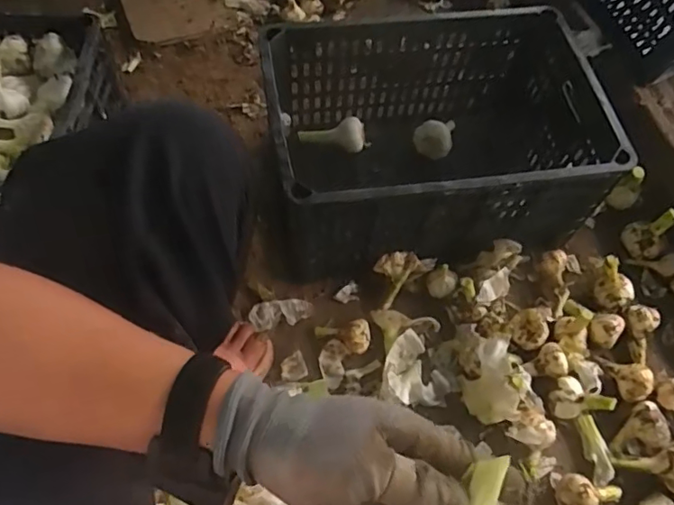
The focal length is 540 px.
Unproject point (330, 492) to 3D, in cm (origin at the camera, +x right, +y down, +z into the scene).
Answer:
(-0.3, 12.2, 27.2)

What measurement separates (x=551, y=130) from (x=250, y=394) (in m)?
0.743

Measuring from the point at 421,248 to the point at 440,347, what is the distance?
5.84 inches

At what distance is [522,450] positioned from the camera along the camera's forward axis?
27.98 inches

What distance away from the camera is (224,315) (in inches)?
14.40

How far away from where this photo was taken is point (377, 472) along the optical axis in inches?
10.42

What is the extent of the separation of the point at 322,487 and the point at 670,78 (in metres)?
1.013

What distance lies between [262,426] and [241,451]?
0.019 m

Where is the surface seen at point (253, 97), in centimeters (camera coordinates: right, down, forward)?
(-15.4, -28.6, 99.7)

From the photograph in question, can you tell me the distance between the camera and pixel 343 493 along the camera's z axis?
0.270m

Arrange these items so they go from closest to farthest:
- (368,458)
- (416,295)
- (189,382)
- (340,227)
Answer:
(368,458) → (189,382) → (340,227) → (416,295)

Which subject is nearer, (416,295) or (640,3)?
(416,295)

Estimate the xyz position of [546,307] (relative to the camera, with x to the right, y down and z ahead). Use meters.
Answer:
(0.323, 0.084, 0.825)

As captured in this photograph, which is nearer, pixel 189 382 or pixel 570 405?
pixel 189 382

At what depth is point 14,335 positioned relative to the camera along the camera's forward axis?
286 mm

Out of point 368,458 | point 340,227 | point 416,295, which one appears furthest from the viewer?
point 416,295

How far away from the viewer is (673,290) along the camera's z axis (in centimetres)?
86.2

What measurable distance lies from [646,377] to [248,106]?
30.70 inches

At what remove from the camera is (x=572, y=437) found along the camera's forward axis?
755 mm

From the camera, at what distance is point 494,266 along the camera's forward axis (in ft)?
2.690

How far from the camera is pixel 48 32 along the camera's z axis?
73.5 centimetres

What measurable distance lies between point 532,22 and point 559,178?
11.93 inches

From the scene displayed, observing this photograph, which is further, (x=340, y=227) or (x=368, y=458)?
(x=340, y=227)
